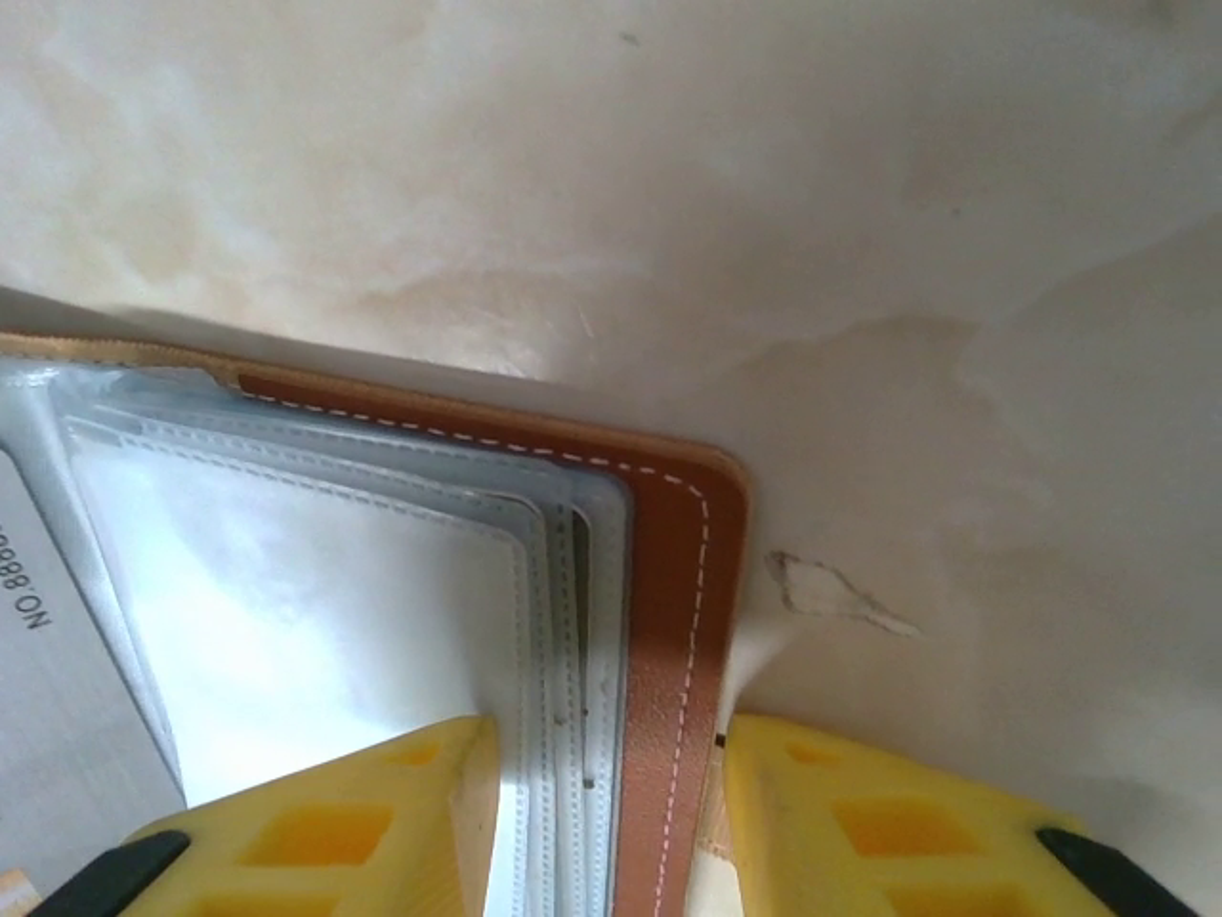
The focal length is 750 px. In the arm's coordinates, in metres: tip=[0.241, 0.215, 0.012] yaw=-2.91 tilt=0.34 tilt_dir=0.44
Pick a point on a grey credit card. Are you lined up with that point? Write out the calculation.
Grey credit card: pixel (39, 671)
Where the gripper would land: (616, 750)
Gap right in the image ≈ -0.085 m
Gap up in the image ≈ -0.003 m
Image right, in the arm's axes = (cos(yaw), sin(yaw)) = (cos(-2.91), sin(-2.91)) = (-0.973, -0.230)
Image up, in the arm's axes = (-sin(yaw), cos(yaw)) = (0.230, -0.973)
Move = gap right · image right + gap up · image up = -0.085 · (-0.973, -0.230) + (-0.003) · (0.230, -0.973) = (0.082, 0.022) m
Goal = tip + move = (0.241, 0.215) + (0.082, 0.022) = (0.323, 0.237) m
Length of the move = √(0.082² + 0.022²) = 0.085 m
Lined up (within 0.02 m)? 0.085 ≥ 0.02, so no
